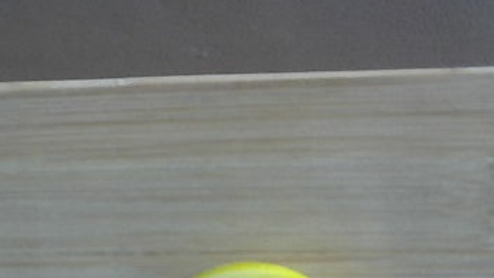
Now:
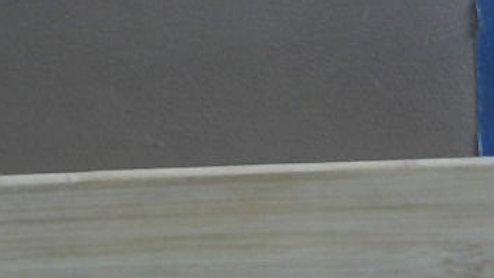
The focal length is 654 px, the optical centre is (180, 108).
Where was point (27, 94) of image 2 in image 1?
[71, 4]
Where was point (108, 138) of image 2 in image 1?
[152, 48]
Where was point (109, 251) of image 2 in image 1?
[156, 154]
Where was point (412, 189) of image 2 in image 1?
[460, 95]
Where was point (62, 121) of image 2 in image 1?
[107, 31]
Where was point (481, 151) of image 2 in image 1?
out of view
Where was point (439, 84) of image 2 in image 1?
out of view
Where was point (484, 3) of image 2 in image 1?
out of view
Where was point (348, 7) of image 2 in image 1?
out of view
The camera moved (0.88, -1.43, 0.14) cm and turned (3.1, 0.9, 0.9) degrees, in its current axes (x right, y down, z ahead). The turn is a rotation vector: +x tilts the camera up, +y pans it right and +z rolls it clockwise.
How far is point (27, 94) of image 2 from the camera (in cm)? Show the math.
In image 1: (71, 4)
Lens distortion: small
Corrected for the turn = (71, 4) rotated by (-3.1, -0.9, -0.9) degrees = (60, 42)
Parallax in y = 42 − 94 = -52 px
Pixels from centre = 42 − 108 = -66 px
Depth = (focal length × move down − pixels from centre × move ahead) / parallax = (654 × (-1.43) − (-66) × 0.14) / (-52) = (-935.22 − (-9.24)) / (-52) = -925.98 / (-52) = 17.8 cm
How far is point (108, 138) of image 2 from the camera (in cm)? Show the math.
In image 1: (152, 48)
Lens distortion: small
Corrected for the turn = (152, 48) rotated by (-3.1, -0.9, -0.9) degrees = (141, 84)
Parallax in y = 84 − 138 = -54 px
Pixels from centre = 84 − 108 = -24 px
Depth = (focal length × move down − pixels from centre × move ahead) / parallax = (654 × (-1.43) − (-24) × 0.14) / (-54) = (-935.22 − (-3.36)) / (-54) = -931.86 / (-54) = 17.3 cm
